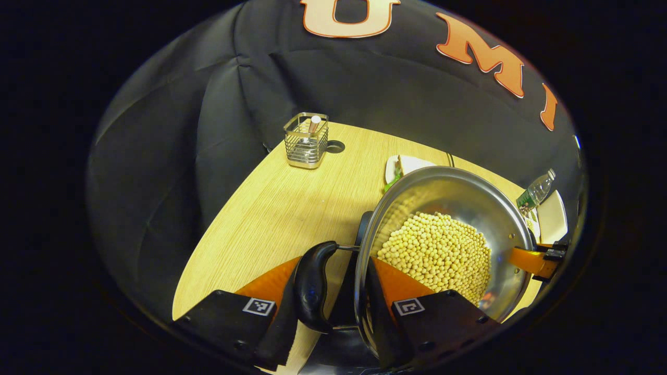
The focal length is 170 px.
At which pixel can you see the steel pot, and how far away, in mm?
(448, 187), 176 mm

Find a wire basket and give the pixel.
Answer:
(306, 141)

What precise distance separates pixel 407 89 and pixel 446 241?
429mm

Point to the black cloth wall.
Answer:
(171, 145)

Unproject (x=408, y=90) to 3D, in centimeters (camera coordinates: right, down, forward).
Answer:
(20.9, -31.0, 34.3)

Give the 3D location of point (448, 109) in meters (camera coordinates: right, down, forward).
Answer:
(0.330, -0.263, 0.334)

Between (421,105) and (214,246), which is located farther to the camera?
(421,105)

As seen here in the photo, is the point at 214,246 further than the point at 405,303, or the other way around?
the point at 214,246

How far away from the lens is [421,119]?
1.328ft

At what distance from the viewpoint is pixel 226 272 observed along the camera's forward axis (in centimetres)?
20.1

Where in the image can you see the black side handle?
(312,286)

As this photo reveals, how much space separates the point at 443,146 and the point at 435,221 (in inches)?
16.10

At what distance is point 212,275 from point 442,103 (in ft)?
2.252

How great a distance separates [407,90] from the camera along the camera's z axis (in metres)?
0.345

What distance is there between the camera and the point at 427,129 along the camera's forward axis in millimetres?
423

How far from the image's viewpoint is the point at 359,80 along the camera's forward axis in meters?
0.367

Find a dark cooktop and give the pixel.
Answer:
(338, 359)

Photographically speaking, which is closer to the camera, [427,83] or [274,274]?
[274,274]

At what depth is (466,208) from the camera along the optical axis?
18.2 centimetres

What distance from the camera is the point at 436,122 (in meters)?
0.388

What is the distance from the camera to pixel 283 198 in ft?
0.993

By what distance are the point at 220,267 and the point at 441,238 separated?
0.333m

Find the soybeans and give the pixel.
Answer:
[438,255]
